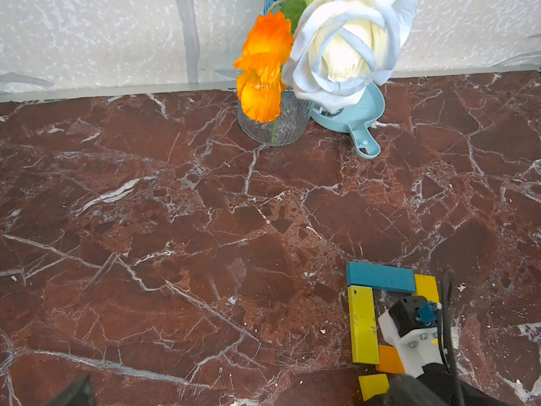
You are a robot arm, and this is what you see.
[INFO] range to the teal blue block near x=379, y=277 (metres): 0.42
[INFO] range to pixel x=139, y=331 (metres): 0.34
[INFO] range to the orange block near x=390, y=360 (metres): 0.37
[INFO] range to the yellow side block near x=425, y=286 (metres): 0.42
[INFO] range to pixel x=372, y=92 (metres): 0.59
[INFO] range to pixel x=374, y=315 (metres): 0.39
